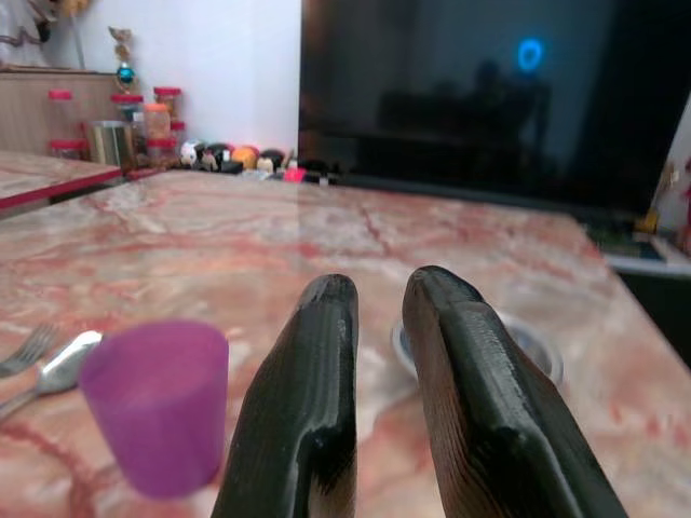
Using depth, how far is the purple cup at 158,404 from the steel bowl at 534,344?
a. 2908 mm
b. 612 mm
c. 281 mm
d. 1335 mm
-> c.
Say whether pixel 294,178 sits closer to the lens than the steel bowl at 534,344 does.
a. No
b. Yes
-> a.
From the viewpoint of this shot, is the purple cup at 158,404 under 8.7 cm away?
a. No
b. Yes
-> a.
